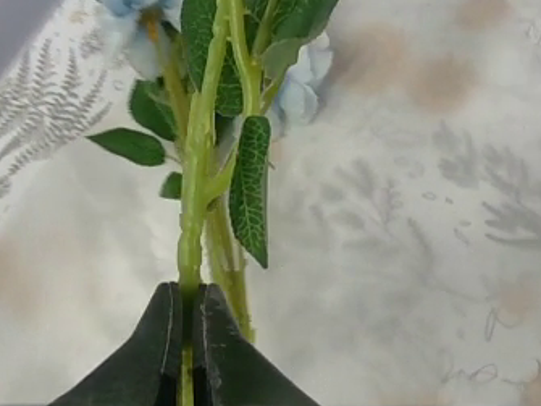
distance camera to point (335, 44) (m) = 0.34
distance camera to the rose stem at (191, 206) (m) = 0.14
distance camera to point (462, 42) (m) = 0.31
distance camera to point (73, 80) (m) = 0.43
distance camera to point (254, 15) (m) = 0.14
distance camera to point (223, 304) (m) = 0.13
